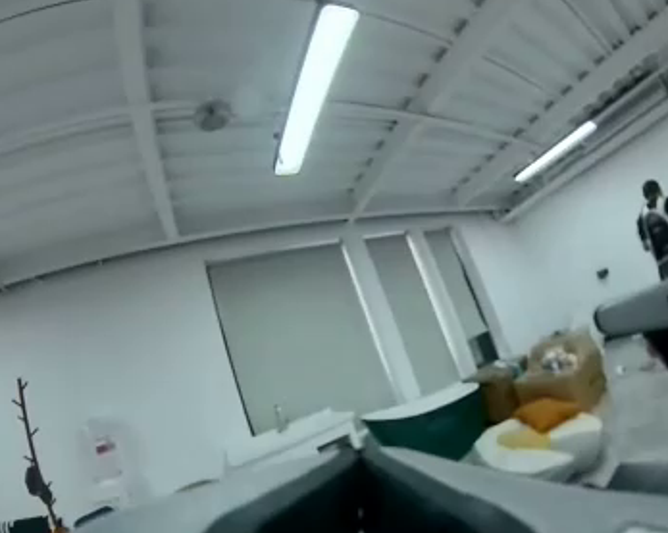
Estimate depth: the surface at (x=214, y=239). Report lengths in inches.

118.7 inches.

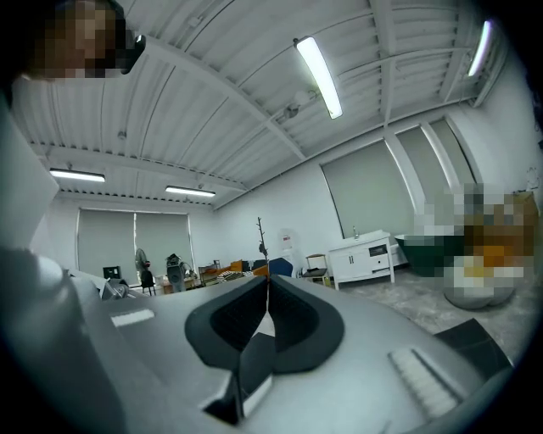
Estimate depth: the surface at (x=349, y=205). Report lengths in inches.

96.7 inches.

